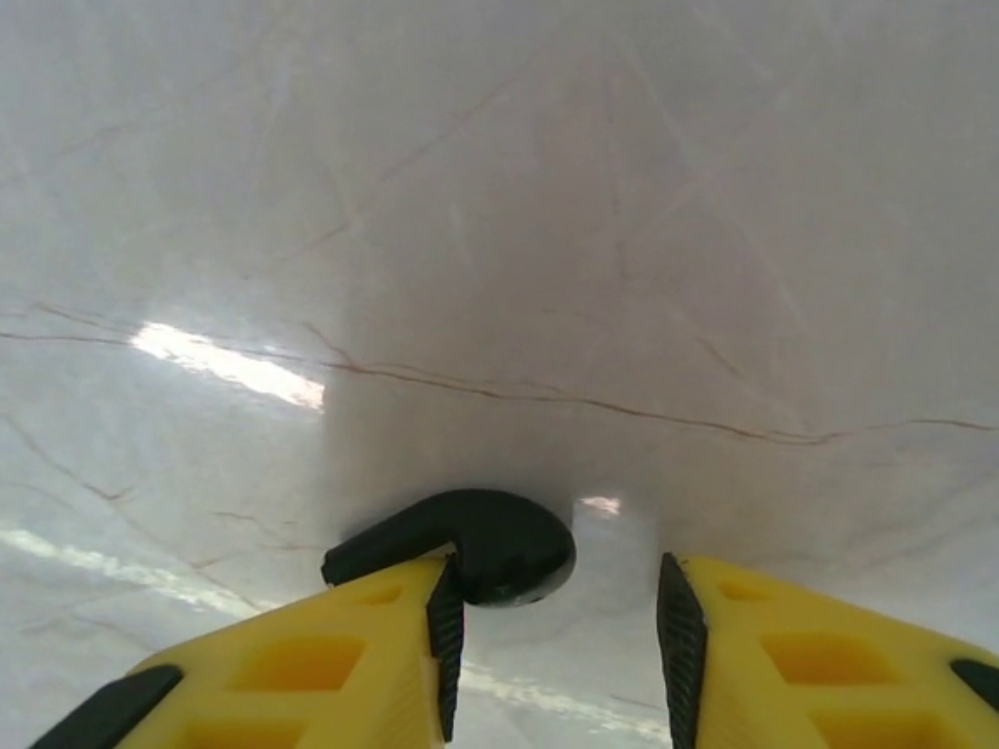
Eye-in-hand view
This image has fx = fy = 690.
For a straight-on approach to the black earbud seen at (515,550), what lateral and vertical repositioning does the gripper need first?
Left by 0.6 cm / up by 0.9 cm.

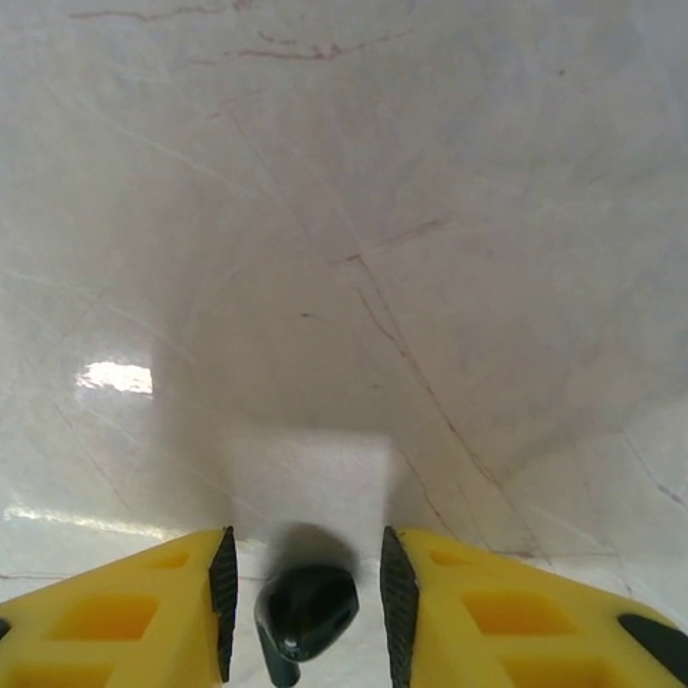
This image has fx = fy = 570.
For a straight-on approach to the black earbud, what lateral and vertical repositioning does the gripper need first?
Left by 0.0 cm / down by 0.6 cm.

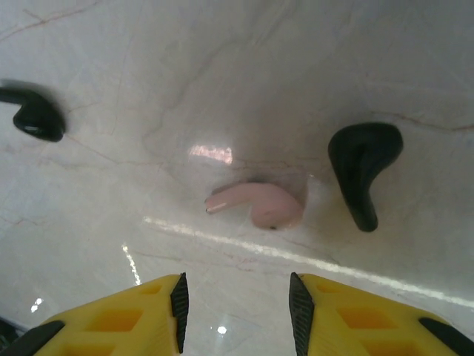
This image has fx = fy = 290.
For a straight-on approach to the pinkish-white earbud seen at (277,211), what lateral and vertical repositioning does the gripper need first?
Right by 1.1 cm / up by 2.6 cm.

